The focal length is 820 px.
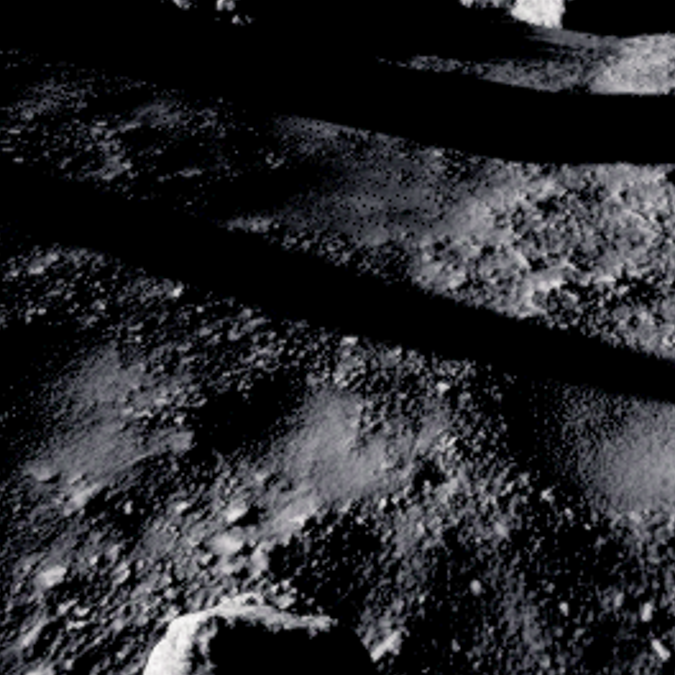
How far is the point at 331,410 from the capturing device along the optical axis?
345cm

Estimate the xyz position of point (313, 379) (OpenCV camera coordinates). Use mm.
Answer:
(-130, 187, 3642)

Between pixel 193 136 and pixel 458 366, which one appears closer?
pixel 458 366

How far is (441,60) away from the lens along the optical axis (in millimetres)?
8804

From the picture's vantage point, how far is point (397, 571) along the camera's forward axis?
2715 mm

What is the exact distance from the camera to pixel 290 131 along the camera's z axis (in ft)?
21.1

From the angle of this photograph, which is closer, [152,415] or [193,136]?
[152,415]

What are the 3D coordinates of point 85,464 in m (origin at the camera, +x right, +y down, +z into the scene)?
(-0.94, 0.47, 2.93)

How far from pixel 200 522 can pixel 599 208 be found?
3930mm

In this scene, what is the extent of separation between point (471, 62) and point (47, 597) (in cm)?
765

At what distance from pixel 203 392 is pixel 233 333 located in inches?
19.9

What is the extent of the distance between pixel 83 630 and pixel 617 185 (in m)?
4.93

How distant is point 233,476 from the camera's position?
9.87 feet

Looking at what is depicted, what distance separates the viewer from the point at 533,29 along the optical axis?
10.2 metres

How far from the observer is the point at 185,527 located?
2744 mm

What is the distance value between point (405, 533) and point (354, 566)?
0.82 ft

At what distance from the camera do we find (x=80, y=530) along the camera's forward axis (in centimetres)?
265

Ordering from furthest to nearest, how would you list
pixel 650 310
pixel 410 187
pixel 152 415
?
1. pixel 410 187
2. pixel 650 310
3. pixel 152 415

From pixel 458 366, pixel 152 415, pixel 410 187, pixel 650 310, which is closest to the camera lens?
pixel 152 415

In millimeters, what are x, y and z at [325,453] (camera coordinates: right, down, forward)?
(-65, 449, 3196)

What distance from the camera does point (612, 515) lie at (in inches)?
122

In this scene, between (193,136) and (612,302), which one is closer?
(612,302)

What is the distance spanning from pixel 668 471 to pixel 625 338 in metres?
1.02
